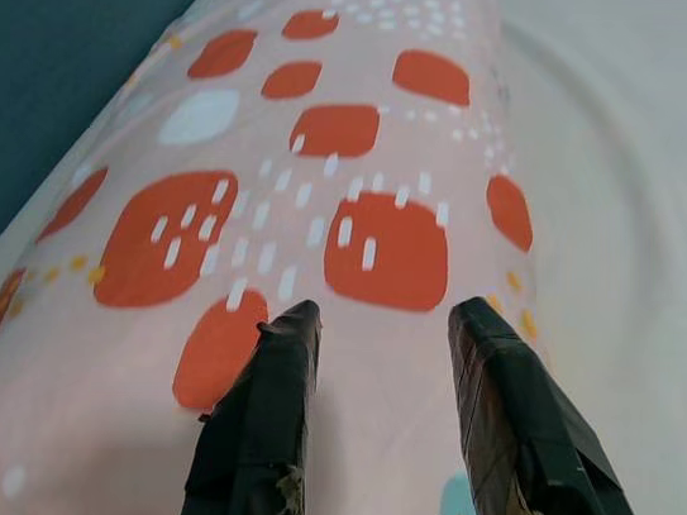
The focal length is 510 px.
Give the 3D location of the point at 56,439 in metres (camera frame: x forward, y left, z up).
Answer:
(0.211, 0.120, -0.076)

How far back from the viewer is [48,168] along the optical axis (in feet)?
1.80

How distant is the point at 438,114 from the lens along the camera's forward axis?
1.059 ft

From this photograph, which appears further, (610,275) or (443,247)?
(610,275)

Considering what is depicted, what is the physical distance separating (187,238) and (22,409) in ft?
0.34

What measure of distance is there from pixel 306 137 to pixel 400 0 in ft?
0.64

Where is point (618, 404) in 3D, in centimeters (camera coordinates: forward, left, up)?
(34.6, -18.3, -9.8)

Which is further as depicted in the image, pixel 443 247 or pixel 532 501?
pixel 443 247

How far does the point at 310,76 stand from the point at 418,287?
17.5cm

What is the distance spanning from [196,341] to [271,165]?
4.28 inches

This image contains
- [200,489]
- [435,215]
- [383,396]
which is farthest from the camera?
[435,215]

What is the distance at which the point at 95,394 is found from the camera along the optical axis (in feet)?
0.71

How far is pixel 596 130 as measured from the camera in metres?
0.52

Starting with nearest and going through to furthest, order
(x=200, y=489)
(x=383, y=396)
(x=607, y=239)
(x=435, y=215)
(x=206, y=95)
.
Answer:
(x=200, y=489) < (x=383, y=396) < (x=435, y=215) < (x=206, y=95) < (x=607, y=239)

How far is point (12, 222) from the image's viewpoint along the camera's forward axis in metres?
0.50

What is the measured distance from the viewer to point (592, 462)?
0.07 m

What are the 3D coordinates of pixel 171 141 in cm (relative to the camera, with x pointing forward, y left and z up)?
(31.2, 10.5, 7.1)

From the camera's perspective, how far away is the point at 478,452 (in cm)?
8.5

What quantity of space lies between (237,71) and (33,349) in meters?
0.22

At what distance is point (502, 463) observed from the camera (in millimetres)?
74

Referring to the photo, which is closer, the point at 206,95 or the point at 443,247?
the point at 443,247

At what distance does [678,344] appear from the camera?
0.37 metres

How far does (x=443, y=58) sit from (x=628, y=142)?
0.26 m
